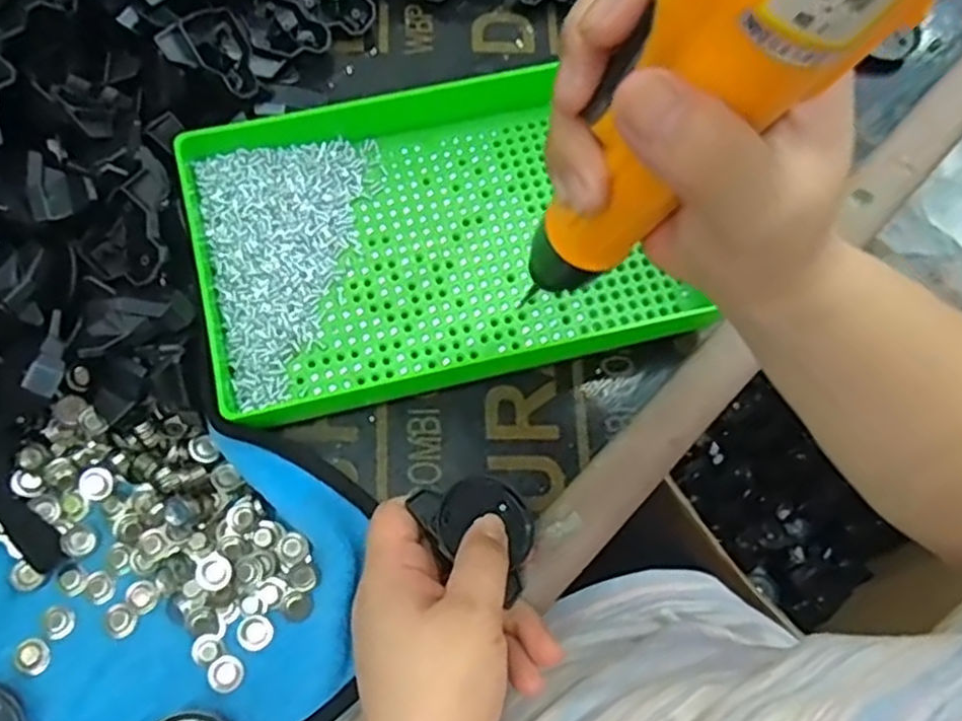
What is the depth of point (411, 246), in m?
0.362
